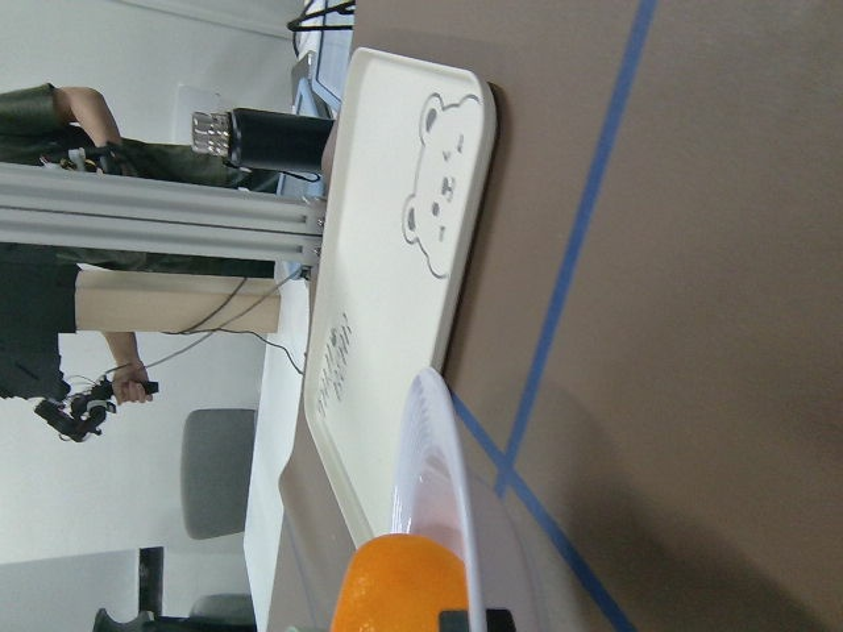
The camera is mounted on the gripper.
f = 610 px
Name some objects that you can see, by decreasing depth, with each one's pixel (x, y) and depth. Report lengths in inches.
- black cylinder: [275, 141]; 29.9 in
- white bear tray: [415, 140]; 17.5 in
- orange object: [397, 582]; 7.3 in

